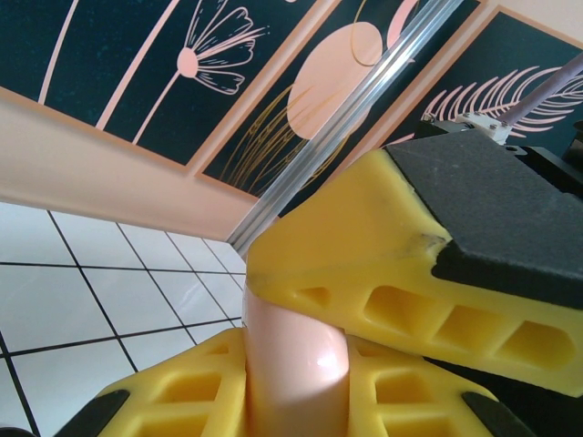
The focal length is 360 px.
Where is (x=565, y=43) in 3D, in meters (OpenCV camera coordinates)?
(0.500, -0.322, 0.649)

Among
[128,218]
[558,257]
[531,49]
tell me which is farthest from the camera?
[531,49]

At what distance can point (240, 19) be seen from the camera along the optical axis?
1.583 feet

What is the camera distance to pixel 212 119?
0.571 m

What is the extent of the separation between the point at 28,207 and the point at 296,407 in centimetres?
47.2

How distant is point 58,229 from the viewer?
42.9 cm

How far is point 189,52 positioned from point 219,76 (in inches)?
2.54

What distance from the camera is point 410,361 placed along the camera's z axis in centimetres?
7.6

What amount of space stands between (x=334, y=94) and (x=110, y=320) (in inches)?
23.20

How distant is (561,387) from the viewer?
0.209 ft

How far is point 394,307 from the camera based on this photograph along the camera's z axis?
0.225 feet

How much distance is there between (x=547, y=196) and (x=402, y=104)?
2.484ft

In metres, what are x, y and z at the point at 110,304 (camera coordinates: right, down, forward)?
(-0.195, 0.092, 0.390)

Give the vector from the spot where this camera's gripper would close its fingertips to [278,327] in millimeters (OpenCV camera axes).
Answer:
(-4, -13, -23)

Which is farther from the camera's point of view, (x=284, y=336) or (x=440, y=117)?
(x=440, y=117)

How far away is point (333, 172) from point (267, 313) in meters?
0.747

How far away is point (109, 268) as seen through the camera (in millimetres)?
438

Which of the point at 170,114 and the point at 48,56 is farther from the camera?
the point at 170,114

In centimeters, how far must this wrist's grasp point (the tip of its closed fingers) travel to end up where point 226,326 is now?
45.1

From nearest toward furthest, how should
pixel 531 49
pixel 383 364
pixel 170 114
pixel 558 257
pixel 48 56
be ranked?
1. pixel 558 257
2. pixel 383 364
3. pixel 48 56
4. pixel 170 114
5. pixel 531 49

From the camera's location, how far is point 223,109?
0.571 m

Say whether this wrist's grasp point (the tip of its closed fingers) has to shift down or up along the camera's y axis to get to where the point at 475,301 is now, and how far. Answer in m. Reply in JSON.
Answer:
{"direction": "up", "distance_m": 0.021}

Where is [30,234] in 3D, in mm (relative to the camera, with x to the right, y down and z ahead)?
(-282, 15, 389)

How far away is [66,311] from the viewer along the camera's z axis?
34.1cm

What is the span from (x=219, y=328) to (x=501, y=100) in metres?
0.651

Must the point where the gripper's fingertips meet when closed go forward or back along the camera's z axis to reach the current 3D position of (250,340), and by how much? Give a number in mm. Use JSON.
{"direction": "back", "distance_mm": 19}
